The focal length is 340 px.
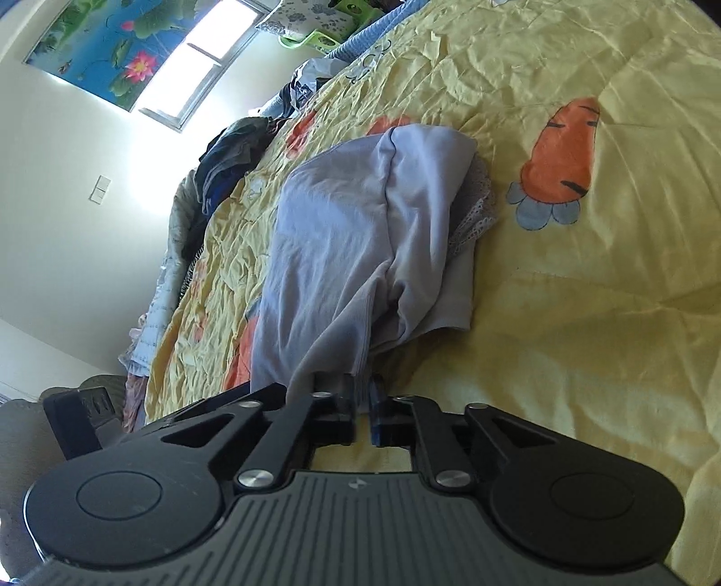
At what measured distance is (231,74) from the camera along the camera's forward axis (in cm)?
177.2

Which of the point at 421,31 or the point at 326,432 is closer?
the point at 326,432

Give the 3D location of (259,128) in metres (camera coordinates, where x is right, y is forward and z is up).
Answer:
(-0.257, 0.776, 0.456)

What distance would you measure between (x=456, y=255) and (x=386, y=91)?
0.298m

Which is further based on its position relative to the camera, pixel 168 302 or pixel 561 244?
pixel 168 302

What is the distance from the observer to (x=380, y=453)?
0.558 feet

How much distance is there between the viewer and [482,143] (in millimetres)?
197

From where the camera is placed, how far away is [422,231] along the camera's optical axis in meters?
0.178

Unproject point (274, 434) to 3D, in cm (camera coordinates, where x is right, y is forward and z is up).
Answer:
(-1.9, 7.3, -3.1)

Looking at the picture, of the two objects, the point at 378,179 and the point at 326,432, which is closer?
the point at 326,432

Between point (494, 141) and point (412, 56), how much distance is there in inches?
10.50

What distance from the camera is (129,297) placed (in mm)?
1930

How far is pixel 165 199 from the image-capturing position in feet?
6.142

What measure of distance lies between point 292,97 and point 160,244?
5.418 feet

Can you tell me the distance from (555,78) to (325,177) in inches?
8.24

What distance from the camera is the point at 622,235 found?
11.0 cm

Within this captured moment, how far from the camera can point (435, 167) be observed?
0.184 meters

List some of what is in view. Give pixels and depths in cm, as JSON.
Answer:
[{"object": "fabric", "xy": [360, 235], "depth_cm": 21.6}]
